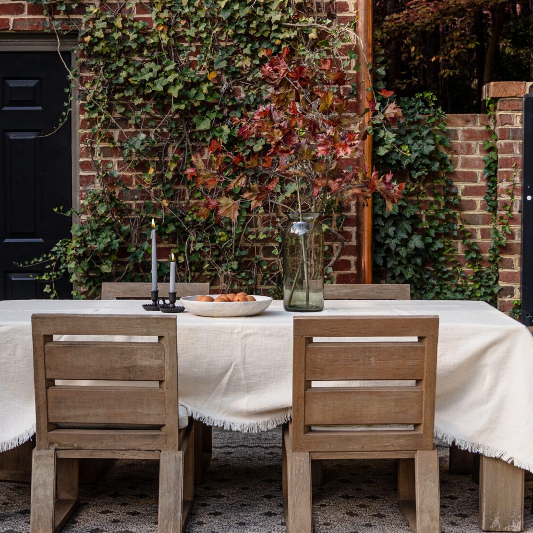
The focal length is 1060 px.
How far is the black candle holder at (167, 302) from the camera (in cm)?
459.8
